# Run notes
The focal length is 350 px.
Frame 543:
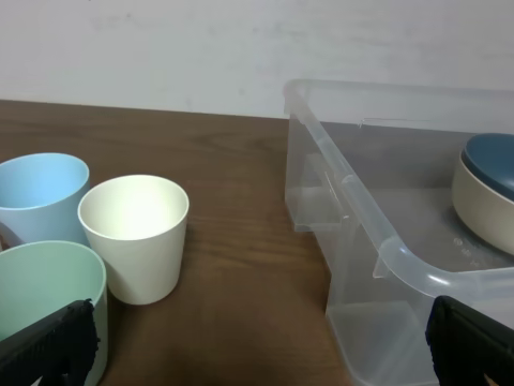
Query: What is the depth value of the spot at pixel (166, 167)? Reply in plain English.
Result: Relative to the camera, the spot at pixel (166, 167) sits at a depth of 0.455 meters.
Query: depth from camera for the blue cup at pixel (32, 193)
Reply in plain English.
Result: From where the picture was taken, the blue cup at pixel (32, 193) is about 0.295 meters away.
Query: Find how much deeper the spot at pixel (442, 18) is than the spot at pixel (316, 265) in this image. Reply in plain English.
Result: The distance from the camera to the spot at pixel (442, 18) exceeds that to the spot at pixel (316, 265) by 0.188 meters.
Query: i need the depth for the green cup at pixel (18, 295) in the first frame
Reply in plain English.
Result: Relative to the camera, the green cup at pixel (18, 295) in the first frame sits at a depth of 0.216 meters.
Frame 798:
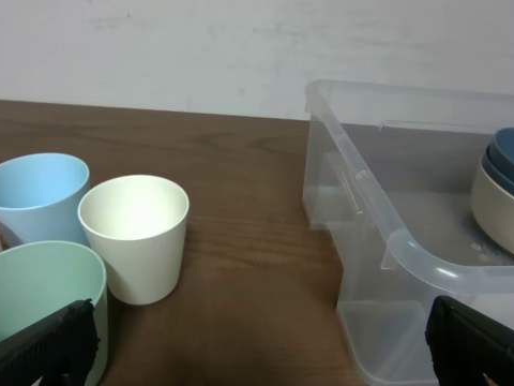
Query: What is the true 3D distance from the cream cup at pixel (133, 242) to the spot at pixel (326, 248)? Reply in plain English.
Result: A straight line from the cream cup at pixel (133, 242) to the spot at pixel (326, 248) would be 0.205 meters long.
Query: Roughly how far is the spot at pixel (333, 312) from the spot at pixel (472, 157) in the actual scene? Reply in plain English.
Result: The Euclidean distance from the spot at pixel (333, 312) to the spot at pixel (472, 157) measures 0.269 meters.
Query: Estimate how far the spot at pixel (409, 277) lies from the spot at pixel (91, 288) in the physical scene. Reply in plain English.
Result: The distance separating the spot at pixel (91, 288) and the spot at pixel (409, 277) is roughly 0.190 meters.
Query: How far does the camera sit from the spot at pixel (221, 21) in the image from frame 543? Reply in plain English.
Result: The distance from the camera to the spot at pixel (221, 21) in the image from frame 543 is 0.526 meters.
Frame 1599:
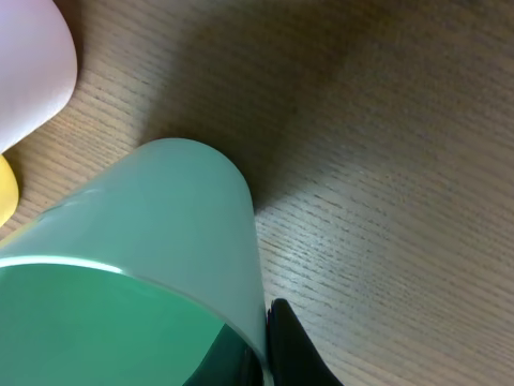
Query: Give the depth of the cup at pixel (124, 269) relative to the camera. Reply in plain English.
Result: The distance between the lens and the cup at pixel (124, 269) is 0.064 meters.
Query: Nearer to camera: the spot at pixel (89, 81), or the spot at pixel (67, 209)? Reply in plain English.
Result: Of the spot at pixel (67, 209) and the spot at pixel (89, 81), the one nearer the lens is the spot at pixel (67, 209).
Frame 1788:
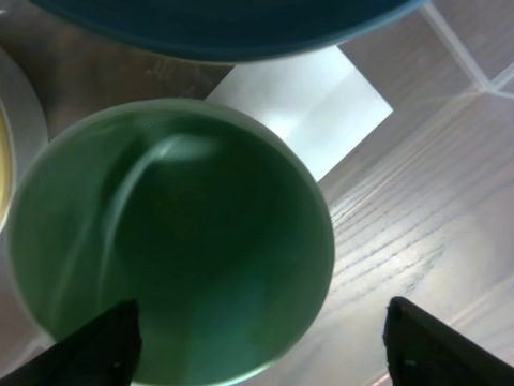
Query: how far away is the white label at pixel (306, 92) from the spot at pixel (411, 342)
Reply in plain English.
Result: The spot at pixel (411, 342) and the white label at pixel (306, 92) sit about 0.128 meters from each other.
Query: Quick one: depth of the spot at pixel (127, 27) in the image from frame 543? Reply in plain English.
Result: Along the camera's viewing axis, the spot at pixel (127, 27) in the image from frame 543 is 0.528 meters out.
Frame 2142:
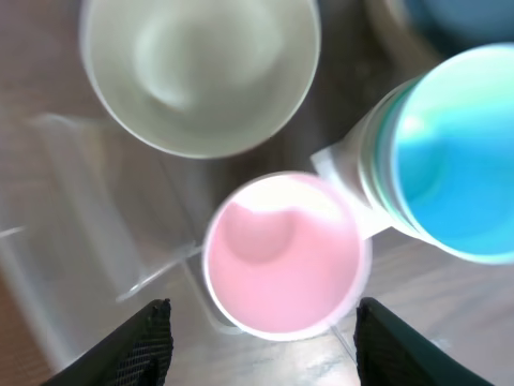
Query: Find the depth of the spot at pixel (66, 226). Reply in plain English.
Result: Along the camera's viewing axis, the spot at pixel (66, 226) is 0.252 meters out.
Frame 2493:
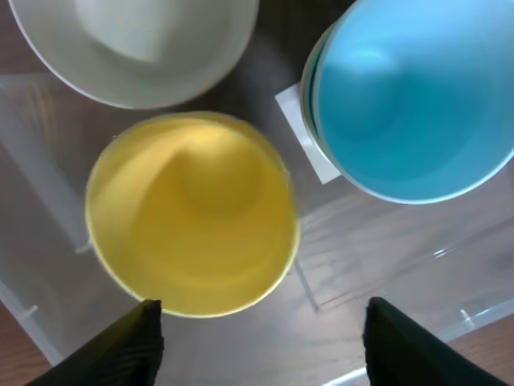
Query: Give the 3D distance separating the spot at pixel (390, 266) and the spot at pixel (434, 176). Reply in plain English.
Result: The distance from the spot at pixel (390, 266) to the spot at pixel (434, 176) is 0.156 meters.
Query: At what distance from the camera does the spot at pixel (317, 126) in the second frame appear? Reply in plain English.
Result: The spot at pixel (317, 126) in the second frame sits 0.304 meters from the camera.
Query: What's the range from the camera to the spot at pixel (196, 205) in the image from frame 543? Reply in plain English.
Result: Measured from the camera, the spot at pixel (196, 205) in the image from frame 543 is 0.395 meters away.
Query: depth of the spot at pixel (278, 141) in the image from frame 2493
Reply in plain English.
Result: The spot at pixel (278, 141) in the image from frame 2493 appears at a camera distance of 0.248 meters.
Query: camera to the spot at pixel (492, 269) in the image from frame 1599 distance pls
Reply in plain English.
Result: In camera coordinates, the spot at pixel (492, 269) in the image from frame 1599 has a depth of 0.146 meters.
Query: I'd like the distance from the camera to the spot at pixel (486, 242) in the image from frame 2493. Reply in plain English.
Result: From where the picture was taken, the spot at pixel (486, 242) in the image from frame 2493 is about 0.267 meters away.
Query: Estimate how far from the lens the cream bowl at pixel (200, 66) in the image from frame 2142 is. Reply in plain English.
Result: The distance from the camera to the cream bowl at pixel (200, 66) in the image from frame 2142 is 0.222 meters.
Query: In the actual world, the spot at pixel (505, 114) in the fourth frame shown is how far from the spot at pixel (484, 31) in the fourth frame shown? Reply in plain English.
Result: The straight-line distance between the spot at pixel (505, 114) in the fourth frame shown and the spot at pixel (484, 31) in the fourth frame shown is 0.044 meters.
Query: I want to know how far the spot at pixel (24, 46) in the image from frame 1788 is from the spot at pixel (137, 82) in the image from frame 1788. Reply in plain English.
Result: From the spot at pixel (24, 46) in the image from frame 1788 to the spot at pixel (137, 82) in the image from frame 1788 it is 0.056 meters.
